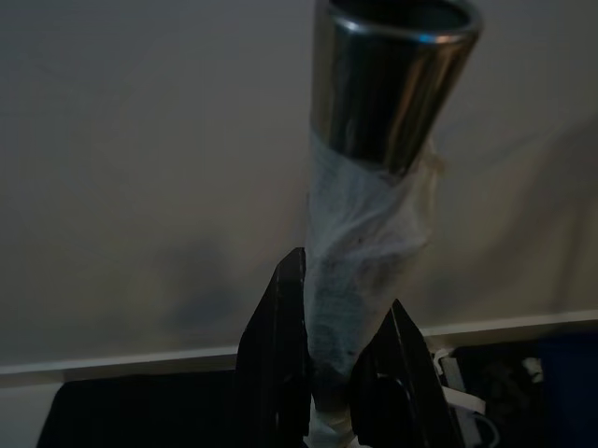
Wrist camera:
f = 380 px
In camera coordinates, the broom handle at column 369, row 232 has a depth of 0.056 metres.
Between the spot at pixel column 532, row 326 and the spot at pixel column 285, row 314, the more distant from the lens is the spot at pixel column 532, row 326.
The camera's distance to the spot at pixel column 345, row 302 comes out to 0.059 metres.
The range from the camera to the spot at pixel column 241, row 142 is 0.376 metres.
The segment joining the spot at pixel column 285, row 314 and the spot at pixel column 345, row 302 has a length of 0.016 metres.
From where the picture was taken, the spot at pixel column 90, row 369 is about 0.781 metres away.
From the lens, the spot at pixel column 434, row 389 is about 0.062 metres away.
